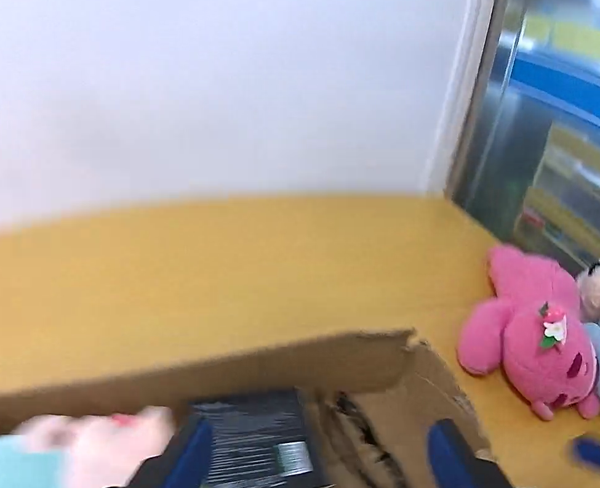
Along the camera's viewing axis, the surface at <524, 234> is 78.7 centimeters out.
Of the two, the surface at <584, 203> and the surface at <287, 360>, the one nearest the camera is the surface at <287, 360>.
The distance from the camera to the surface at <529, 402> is 37.4 centimeters.
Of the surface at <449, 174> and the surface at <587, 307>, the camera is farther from the surface at <449, 174>.
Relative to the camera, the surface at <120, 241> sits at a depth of 56.5 centimeters.
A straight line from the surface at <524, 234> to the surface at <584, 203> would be 18.4 centimeters long.
